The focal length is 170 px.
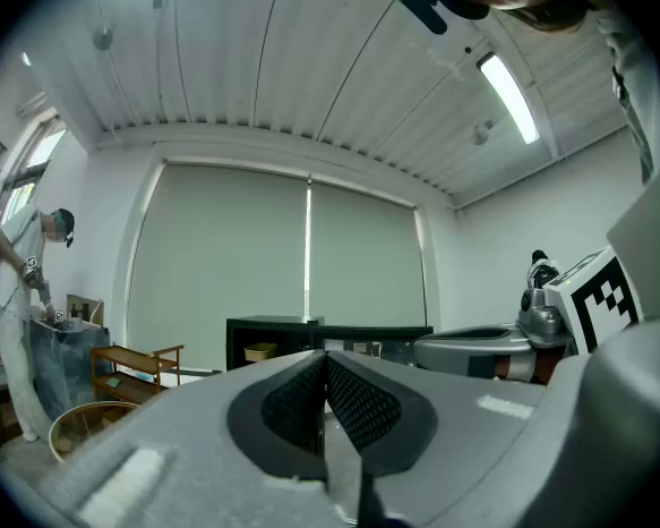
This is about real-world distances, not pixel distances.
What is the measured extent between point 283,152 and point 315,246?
1092 millimetres

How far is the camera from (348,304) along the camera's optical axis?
180.5 cm

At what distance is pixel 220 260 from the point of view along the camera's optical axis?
1.385 m

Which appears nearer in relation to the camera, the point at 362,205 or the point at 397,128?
the point at 397,128

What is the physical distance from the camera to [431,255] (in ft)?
7.543

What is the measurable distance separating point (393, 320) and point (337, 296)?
2.735 feet

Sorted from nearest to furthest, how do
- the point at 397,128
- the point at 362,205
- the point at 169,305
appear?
the point at 169,305, the point at 397,128, the point at 362,205

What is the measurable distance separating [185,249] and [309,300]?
1282mm

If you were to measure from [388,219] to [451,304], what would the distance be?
1565 millimetres

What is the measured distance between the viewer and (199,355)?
115.7 centimetres

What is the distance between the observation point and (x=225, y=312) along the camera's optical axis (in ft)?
4.349

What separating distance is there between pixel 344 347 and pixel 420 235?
2.491 m

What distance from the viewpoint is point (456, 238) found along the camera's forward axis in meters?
2.614

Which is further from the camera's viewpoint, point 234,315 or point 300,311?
point 300,311

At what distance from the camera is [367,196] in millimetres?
2213

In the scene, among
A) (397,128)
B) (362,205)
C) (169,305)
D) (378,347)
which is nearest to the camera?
(378,347)

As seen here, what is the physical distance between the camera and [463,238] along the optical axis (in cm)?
267.2

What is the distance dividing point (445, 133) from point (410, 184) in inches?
33.53

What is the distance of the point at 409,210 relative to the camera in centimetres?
253.0

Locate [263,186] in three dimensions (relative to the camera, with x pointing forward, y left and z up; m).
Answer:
(1.672, 0.710, 0.840)

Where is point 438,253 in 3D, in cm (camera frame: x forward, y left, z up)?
(230.2, -160.3, 16.5)

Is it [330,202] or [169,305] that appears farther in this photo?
[330,202]

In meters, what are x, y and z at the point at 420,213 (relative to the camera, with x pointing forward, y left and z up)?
(2.491, -1.430, 0.799)
